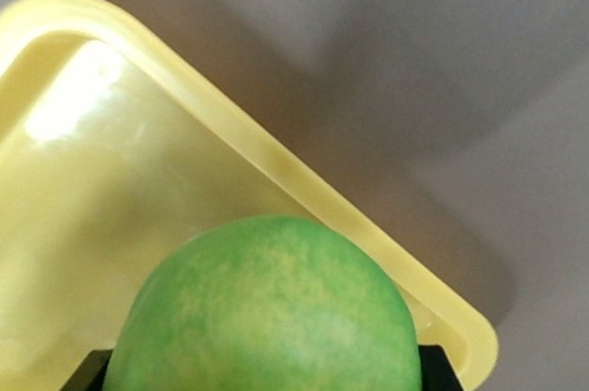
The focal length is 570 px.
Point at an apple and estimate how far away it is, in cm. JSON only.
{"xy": [264, 360], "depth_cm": 11.9}
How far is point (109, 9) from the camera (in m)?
0.18
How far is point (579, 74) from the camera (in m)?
0.22
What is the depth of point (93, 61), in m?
0.21
